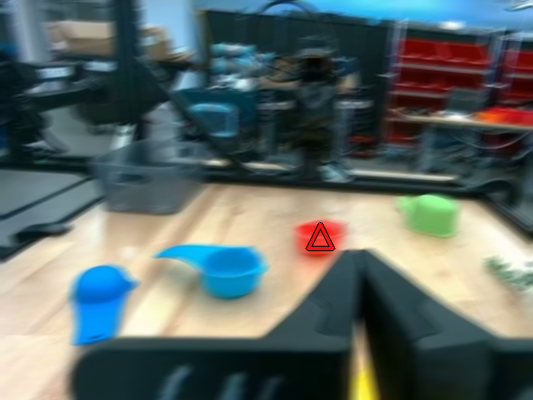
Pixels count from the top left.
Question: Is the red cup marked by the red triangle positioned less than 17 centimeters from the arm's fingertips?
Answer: Nope

